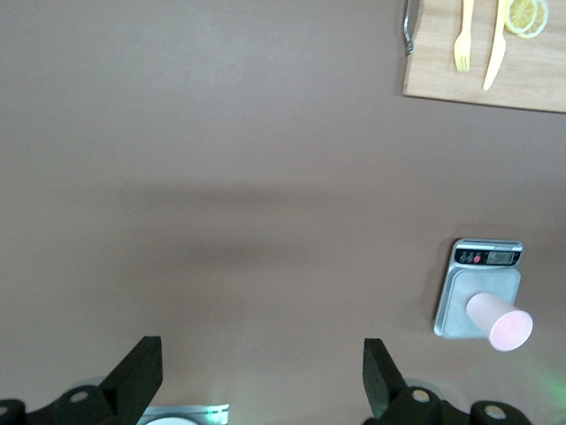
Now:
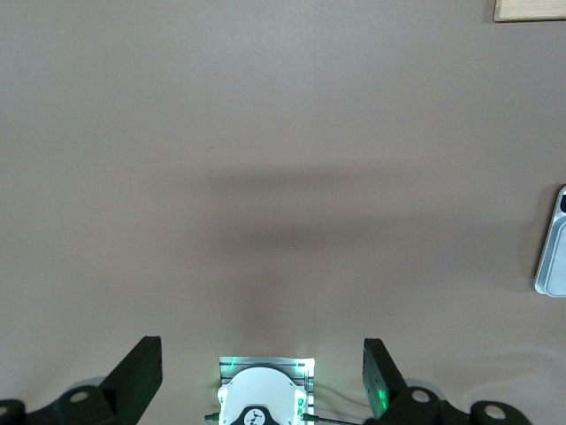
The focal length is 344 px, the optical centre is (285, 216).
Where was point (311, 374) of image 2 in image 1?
[225, 421]
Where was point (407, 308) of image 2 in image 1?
[322, 350]
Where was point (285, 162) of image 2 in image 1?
[207, 204]
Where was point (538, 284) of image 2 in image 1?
[436, 326]
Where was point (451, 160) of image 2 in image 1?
[365, 212]
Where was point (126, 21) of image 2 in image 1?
[38, 43]
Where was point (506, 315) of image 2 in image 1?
[410, 355]
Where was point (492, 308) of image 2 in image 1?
[398, 349]
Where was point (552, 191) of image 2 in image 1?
[448, 244]
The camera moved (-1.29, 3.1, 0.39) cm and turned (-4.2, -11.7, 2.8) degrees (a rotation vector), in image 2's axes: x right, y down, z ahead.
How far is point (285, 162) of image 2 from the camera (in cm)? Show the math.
Match in image 1: (207, 204)
Lens distortion: small
Without the rotation = (207, 204) rotated by (4.2, 11.7, -2.8) degrees = (277, 181)
Shift in y = 181 - 162 = 19 px
Pixels from centre = 181 - 216 = -35 px
Depth = (focal length * move down - pixels from centre * move ahead) / shift = (344 * 3.1 - (-35) * 0.39) / 19 = (1066.4 - (-13.65)) / 19 = 1080.05 / 19 = 56.8 cm
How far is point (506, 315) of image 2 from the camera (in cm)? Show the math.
Match in image 1: (410, 355)
Lens distortion: small
Without the rotation = (410, 355) rotated by (4.2, 11.7, -2.8) degrees = (499, 331)
Shift in y = 331 - 315 = 16 px
Pixels from centre = 331 - 216 = 115 px
Depth = (focal length * move down - pixels from centre * move ahead) / shift = (344 * 3.1 - 115 * 0.39) / 16 = (1066.4 - 44.85) / 16 = 1021.55 / 16 = 63.8 cm
